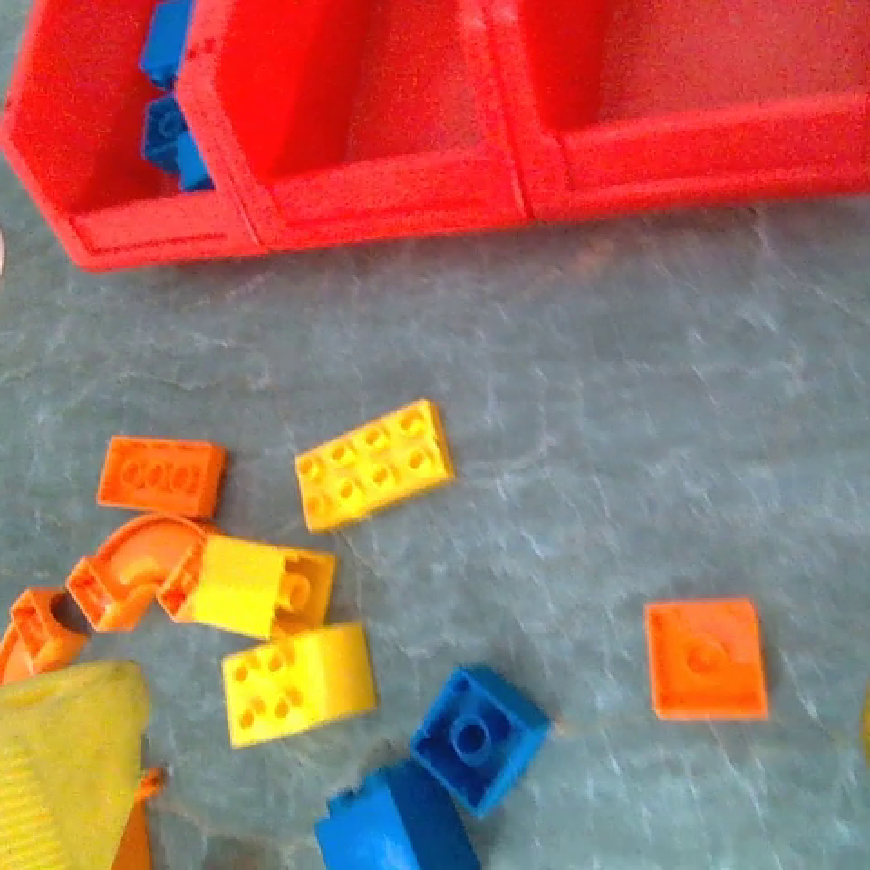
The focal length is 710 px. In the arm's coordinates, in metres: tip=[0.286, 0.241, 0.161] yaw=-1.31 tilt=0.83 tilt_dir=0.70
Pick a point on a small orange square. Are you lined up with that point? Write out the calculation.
Small orange square: at (707, 675)
Where the gripper would land if it went straight down: (695, 660)
Gap right in the image ≈ 0.003 m
Gap up in the image ≈ -0.004 m
Image right, in the arm's axes = (cos(yaw), sin(yaw)) = (cos(-1.31), sin(-1.31)) = (0.258, -0.966)
Image up, in the arm's axes = (-sin(yaw), cos(yaw)) = (0.966, 0.258)
Move = gap right × image right + gap up × image up = 0.003 × (0.258, -0.966) + (-0.004) × (0.966, 0.258) = (-0.003, -0.004) m
Goal = tip + move = (0.286, 0.241) + (-0.003, -0.004) = (0.283, 0.237) m
Length of the move = √((-0.003)² + (-0.004)²) = 0.005 m
Lined up (within 0.02 m)? 0.005 < 0.02, so yes
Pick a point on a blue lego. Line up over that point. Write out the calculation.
Blue lego: at (483, 733)
Where the gripper would land if it went straight down: (695, 660)
Gap right in the image ≈ -0.069 m
Gap up in the image ≈ -0.024 m
Image right, in the arm's axes = (cos(yaw), sin(yaw)) = (cos(-1.31), sin(-1.31)) = (0.258, -0.966)
Image up, in the arm's axes = (-sin(yaw), cos(yaw)) = (0.966, 0.258)
Move = gap right × image right + gap up × image up = -0.069 × (0.258, -0.966) + (-0.024) × (0.966, 0.258) = (-0.041, 0.060) m
Goal = tip + move = (0.286, 0.241) + (-0.041, 0.060) = (0.245, 0.301) m
Length of the move = √((-0.041)² + 0.060²) = 0.073 m
Already lined up (within 0.02 m)? 0.073 ≥ 0.02, so no
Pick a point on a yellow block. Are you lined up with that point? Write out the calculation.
Yellow block: at (298, 684)
Where the gripper would land if it went straight down: (695, 660)
Gap right in the image ≈ -0.139 m
Gap up in the image ≈ -0.010 m
Image right, in the arm's axes = (cos(yaw), sin(yaw)) = (cos(-1.31), sin(-1.31)) = (0.258, -0.966)
Image up, in the arm's axes = (-sin(yaw), cos(yaw)) = (0.966, 0.258)
Move = gap right × image right + gap up × image up = -0.139 × (0.258, -0.966) + (-0.010) × (0.966, 0.258) = (-0.046, 0.132) m
Goal = tip + move = (0.286, 0.241) + (-0.046, 0.132) = (0.240, 0.373) m
Length of the move = √((-0.046)² + 0.132²) = 0.140 m
Lined up (within 0.02 m)? 0.140 ≥ 0.02, so no
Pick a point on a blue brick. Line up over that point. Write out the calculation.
Blue brick: at (160, 62)
Where the gripper would land if it went straight down: (695, 660)
Gap right in the image ≈ -0.234 m
Gap up in the image ≈ 0.278 m
Image right, in the arm's axes = (cos(yaw), sin(yaw)) = (cos(-1.31), sin(-1.31)) = (0.258, -0.966)
Image up, in the arm's axes = (-sin(yaw), cos(yaw)) = (0.966, 0.258)
Move = gap right × image right + gap up × image up = -0.234 × (0.258, -0.966) + 0.278 × (0.966, 0.258) = (0.208, 0.298) m
Goal = tip + move = (0.286, 0.241) + (0.208, 0.298) = (0.494, 0.539) m
Length of the move = √(0.208² + 0.298²) = 0.363 m
Already lined up (within 0.02 m)? 0.363 ≥ 0.02, so no
